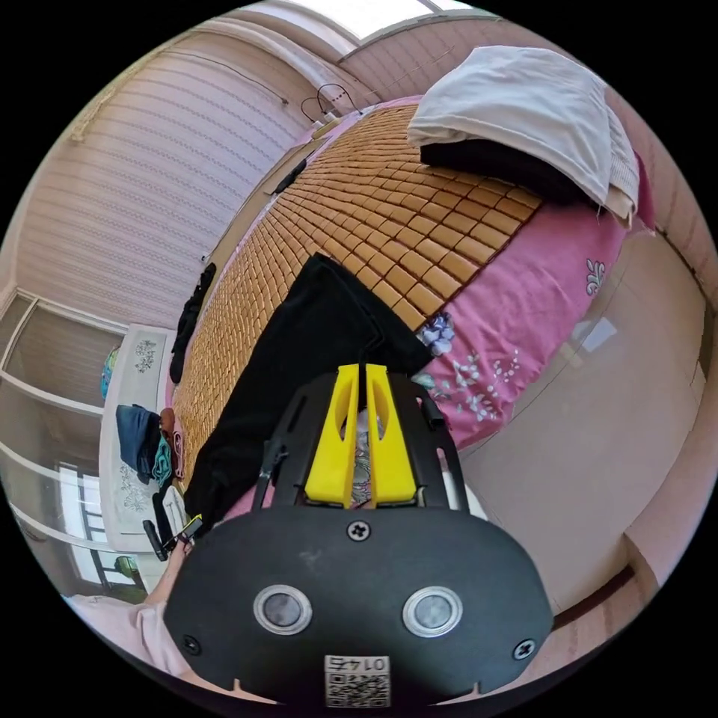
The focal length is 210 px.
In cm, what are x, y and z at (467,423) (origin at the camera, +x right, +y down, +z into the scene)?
(9.4, 5.0, 16.9)

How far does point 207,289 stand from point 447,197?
1278 mm

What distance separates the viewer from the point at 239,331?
47.6 centimetres

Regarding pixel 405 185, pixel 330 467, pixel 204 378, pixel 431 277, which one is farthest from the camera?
pixel 204 378

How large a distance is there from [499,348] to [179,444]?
1150 mm

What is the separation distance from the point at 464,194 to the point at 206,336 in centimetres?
90.6

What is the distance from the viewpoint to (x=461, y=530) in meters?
0.041

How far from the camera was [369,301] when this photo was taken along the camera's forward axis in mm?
224

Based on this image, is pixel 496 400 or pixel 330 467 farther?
pixel 496 400

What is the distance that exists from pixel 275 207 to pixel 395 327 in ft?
2.409

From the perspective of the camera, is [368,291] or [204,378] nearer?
[368,291]

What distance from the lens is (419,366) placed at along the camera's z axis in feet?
0.602

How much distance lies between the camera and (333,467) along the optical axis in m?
0.066

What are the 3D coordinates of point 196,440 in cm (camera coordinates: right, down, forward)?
(-60.4, 26.9, 60.1)

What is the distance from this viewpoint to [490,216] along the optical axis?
16.3cm

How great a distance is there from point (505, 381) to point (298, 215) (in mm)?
560

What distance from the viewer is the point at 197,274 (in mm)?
1417

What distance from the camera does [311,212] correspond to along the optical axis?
0.390m

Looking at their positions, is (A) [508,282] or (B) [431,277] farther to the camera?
(B) [431,277]

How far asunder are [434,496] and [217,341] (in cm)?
73.4

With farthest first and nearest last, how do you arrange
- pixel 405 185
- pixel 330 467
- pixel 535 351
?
pixel 405 185
pixel 535 351
pixel 330 467

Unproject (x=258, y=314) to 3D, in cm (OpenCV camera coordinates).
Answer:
(-22.1, -11.2, 41.2)

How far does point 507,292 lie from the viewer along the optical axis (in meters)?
0.151
